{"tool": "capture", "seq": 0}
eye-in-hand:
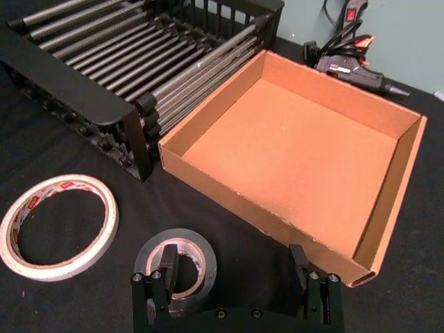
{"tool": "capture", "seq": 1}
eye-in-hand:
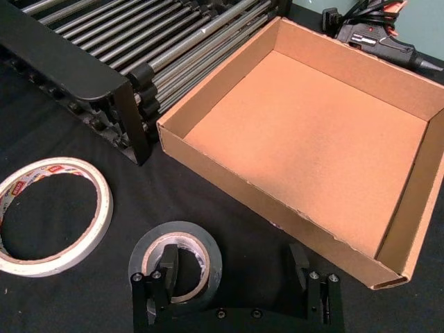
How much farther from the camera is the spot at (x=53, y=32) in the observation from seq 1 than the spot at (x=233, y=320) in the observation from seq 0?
2.9 inches.
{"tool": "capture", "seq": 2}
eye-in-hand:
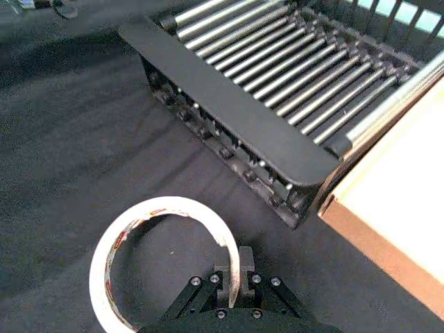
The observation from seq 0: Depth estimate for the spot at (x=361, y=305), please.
8.4 inches.
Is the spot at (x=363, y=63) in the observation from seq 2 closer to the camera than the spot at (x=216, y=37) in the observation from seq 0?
Yes.
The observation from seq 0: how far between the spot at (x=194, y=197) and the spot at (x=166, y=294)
4.8 inches.
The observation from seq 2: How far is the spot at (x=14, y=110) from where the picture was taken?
12.4 inches.
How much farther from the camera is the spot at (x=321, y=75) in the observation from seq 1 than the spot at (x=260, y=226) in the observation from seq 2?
3.5 inches.
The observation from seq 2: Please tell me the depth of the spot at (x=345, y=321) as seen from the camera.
7.3 inches.
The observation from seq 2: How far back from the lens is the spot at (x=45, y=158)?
10.8 inches.
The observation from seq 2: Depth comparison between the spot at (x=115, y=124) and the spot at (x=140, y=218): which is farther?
The spot at (x=115, y=124).
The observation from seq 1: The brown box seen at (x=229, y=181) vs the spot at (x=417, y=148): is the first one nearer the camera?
Yes.
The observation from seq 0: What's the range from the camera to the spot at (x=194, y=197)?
10.3 inches.
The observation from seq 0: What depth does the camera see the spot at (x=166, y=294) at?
5.8 inches.
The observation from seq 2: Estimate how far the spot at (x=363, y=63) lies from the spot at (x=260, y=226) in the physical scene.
9.2 inches.
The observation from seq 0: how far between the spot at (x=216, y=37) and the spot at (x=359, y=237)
12.7 inches.
